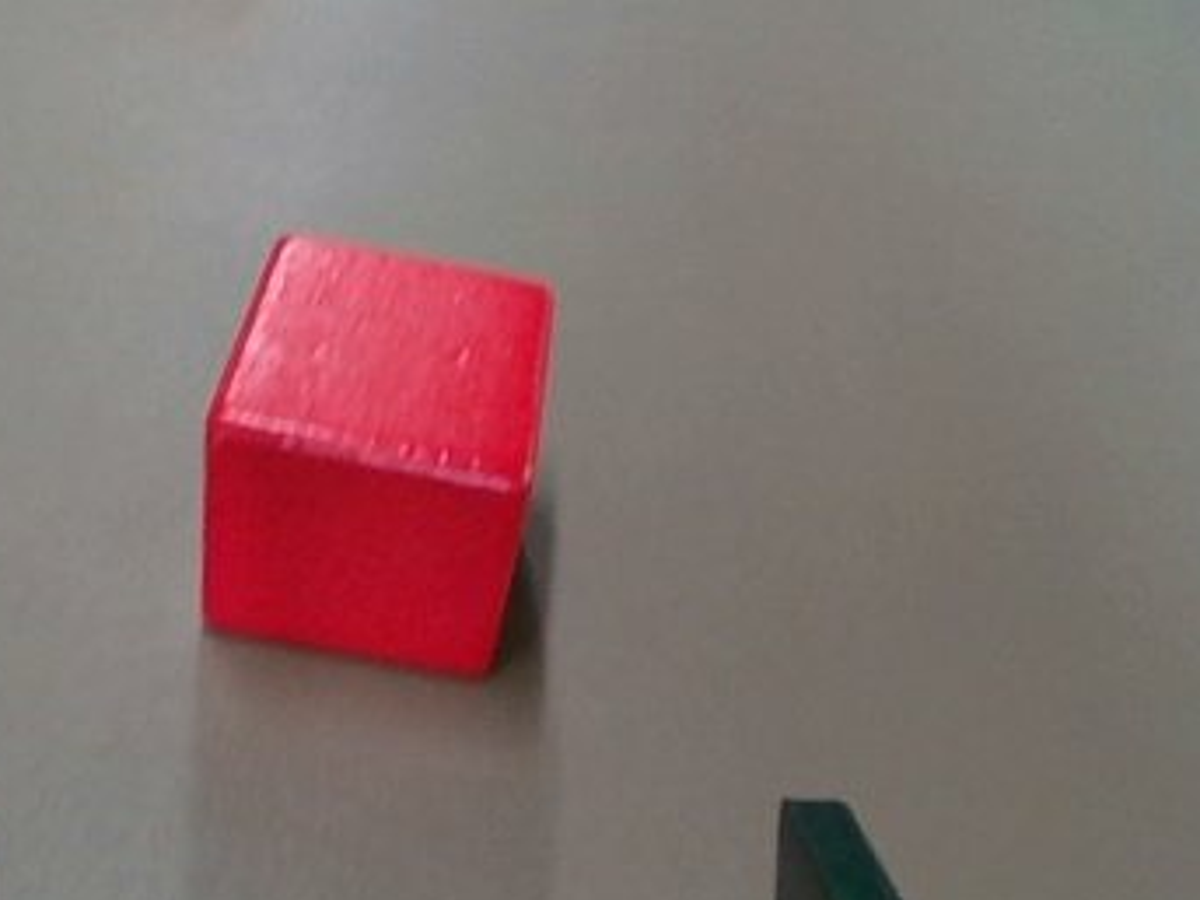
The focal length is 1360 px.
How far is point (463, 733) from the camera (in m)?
0.216
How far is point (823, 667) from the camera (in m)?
0.236
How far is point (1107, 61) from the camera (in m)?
0.452
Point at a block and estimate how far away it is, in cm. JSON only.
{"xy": [372, 425], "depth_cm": 20.0}
